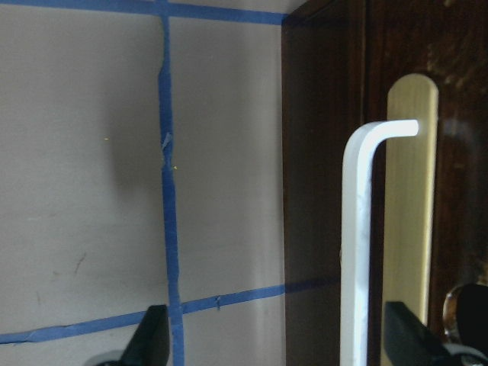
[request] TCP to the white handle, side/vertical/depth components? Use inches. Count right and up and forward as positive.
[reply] (1.7, 3.1, 0.3)
